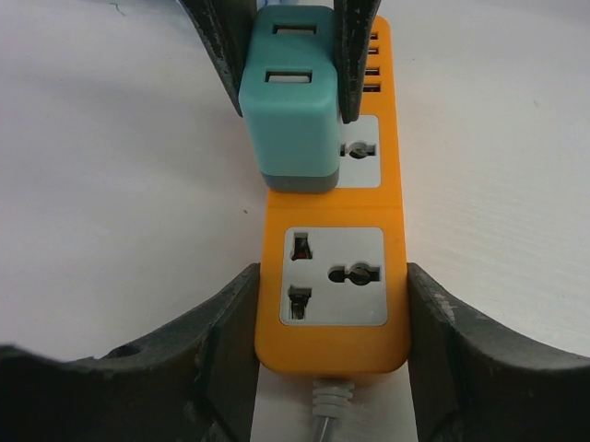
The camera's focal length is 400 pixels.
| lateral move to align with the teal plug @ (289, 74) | 1 centimetre left |
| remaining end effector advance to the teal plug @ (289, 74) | 2 centimetres |
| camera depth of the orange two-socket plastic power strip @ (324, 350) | 12 centimetres |
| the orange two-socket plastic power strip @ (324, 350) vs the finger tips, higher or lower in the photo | lower |
